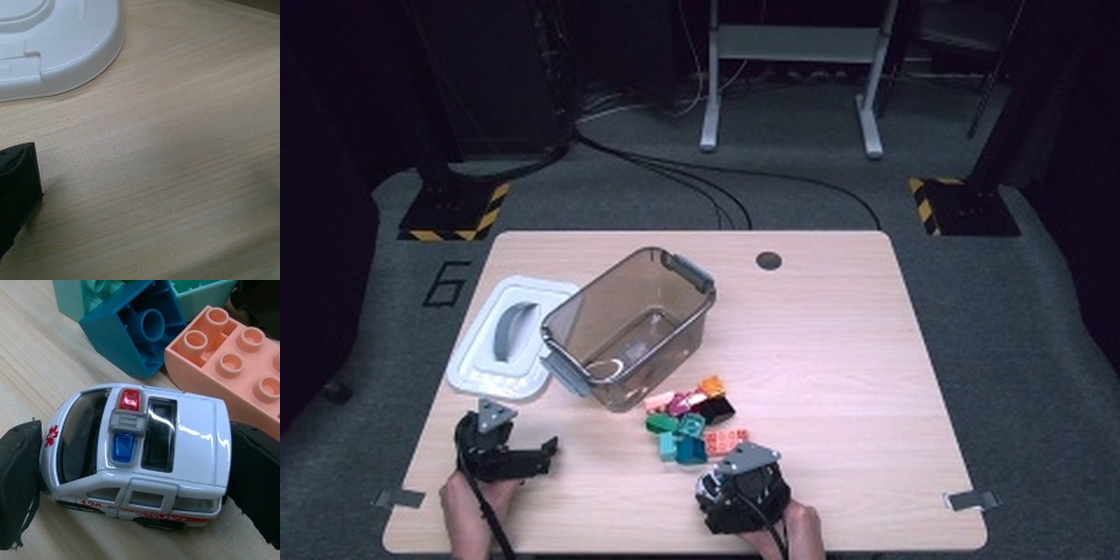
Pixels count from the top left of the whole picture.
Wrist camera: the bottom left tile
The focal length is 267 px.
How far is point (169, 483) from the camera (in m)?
0.071
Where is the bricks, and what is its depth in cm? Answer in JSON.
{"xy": [259, 375], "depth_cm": 10.1}
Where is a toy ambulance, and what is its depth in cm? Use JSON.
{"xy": [137, 451], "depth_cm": 7.4}
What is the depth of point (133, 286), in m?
0.110
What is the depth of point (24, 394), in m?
0.120
